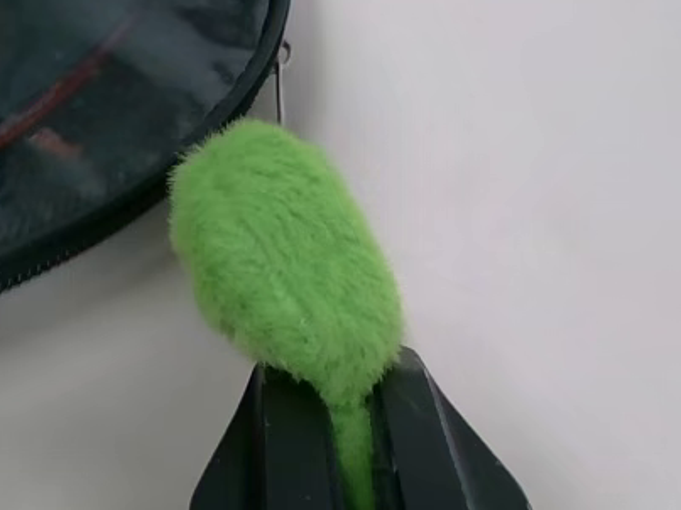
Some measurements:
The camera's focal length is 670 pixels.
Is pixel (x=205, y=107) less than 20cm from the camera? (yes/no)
yes

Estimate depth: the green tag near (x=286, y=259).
7.9cm

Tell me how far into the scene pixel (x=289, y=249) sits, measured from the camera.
7.9cm

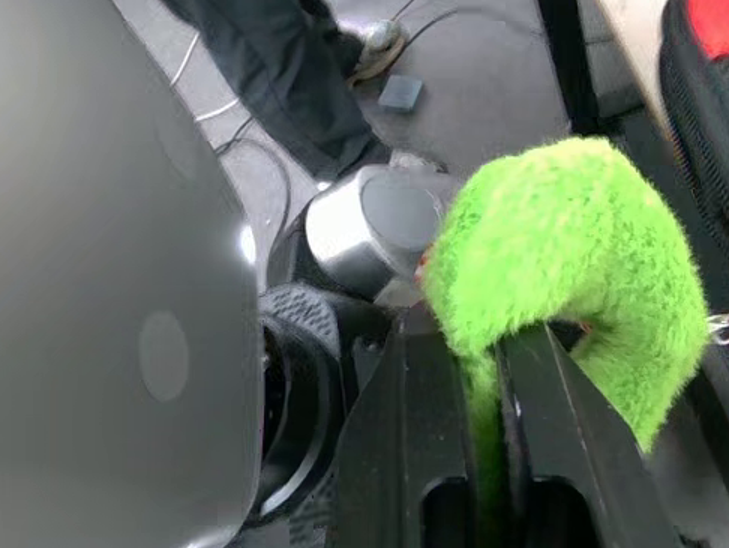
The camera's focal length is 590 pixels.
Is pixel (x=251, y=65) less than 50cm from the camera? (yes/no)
no

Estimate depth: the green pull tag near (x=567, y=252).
7.6cm

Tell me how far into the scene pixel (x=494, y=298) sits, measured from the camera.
7.4cm

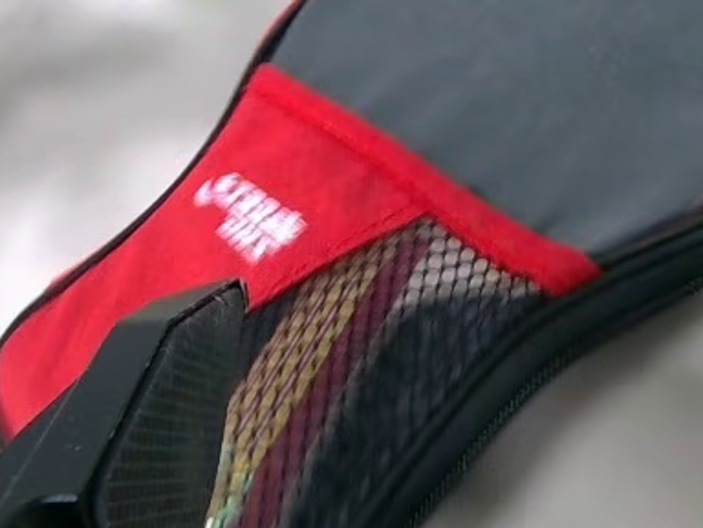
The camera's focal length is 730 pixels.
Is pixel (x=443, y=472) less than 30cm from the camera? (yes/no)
yes

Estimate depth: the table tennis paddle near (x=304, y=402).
14.5cm

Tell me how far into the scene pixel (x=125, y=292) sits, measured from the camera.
19.0cm

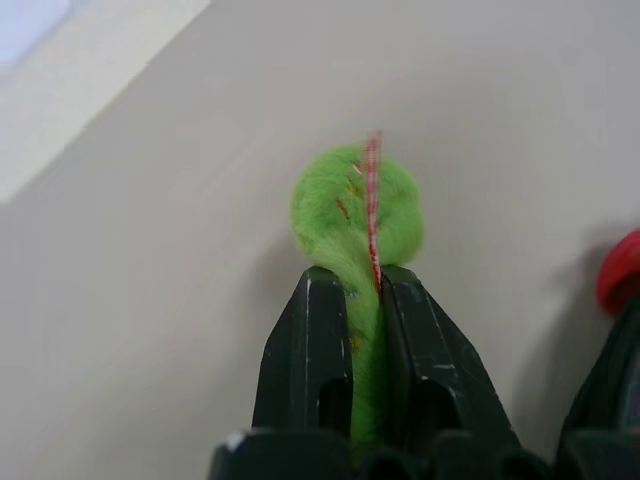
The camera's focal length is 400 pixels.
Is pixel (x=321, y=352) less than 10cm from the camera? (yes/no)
yes

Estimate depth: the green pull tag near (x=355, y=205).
9.9cm

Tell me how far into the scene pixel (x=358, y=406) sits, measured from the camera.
7.5cm

